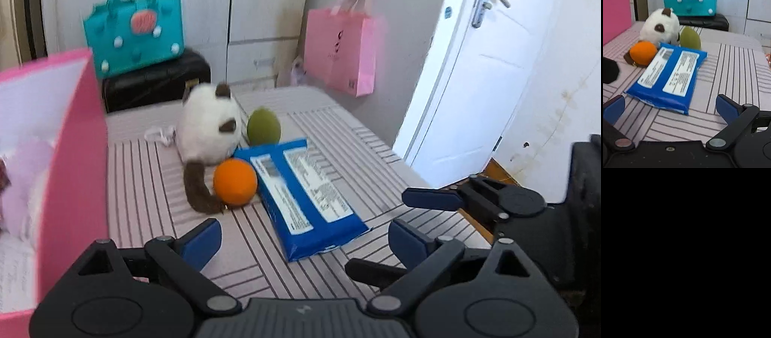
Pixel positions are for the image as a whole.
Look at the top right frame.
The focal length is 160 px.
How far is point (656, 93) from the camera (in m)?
0.195
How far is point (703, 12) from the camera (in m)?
0.861
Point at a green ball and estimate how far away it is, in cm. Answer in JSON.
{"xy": [690, 39], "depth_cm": 28.5}
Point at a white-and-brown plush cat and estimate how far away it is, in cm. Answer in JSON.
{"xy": [659, 27], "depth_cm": 27.8}
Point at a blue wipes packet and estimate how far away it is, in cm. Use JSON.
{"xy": [669, 75], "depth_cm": 22.0}
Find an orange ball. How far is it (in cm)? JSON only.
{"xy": [643, 53], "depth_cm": 24.8}
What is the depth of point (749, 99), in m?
0.195
